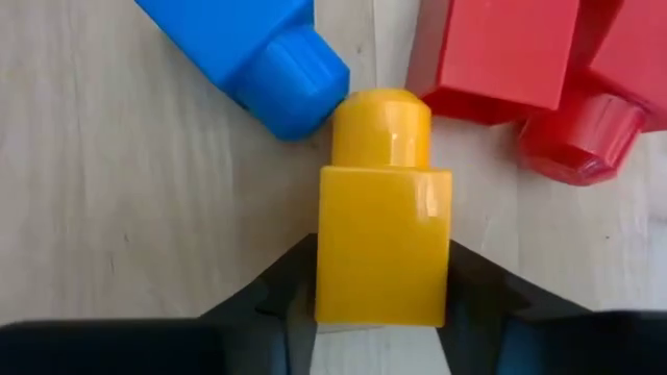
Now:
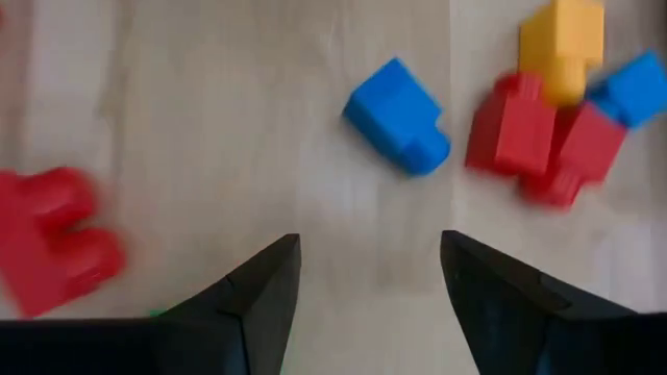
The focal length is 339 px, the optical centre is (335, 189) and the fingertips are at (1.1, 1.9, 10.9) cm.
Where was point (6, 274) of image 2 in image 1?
out of view
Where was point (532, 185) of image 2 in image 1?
[528, 133]
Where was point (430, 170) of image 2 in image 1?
[313, 126]
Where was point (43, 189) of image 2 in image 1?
out of view
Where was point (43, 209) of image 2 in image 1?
out of view
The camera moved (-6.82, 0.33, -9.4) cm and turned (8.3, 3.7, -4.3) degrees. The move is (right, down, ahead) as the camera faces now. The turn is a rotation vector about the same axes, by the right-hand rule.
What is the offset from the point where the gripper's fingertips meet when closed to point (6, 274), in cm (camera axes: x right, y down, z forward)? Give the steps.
Same point in image 1: out of view, so can't triangulate
Depth ≈ 13.8 cm
Right of the camera ≈ -13.6 cm
Down from the camera ≈ 3.5 cm
From the fingertips = (right, down, depth) − fingertips = (-13.6, 3.5, 13.8) − (1.1, 1.9, 10.9) = (-14.7, 1.6, 2.9) cm
Between the fingers? no
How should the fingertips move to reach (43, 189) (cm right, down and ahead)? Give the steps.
Same point in image 1: out of view, so can't triangulate
Depth ≈ 14.9 cm
Right of the camera ≈ -13.1 cm
Down from the camera ≈ 0.0 cm
From the fingertips = (right, down, depth) − fingertips = (-13.1, 0.0, 14.9) − (1.1, 1.9, 10.9) = (-14.2, -1.9, 4.0) cm
Between the fingers? no
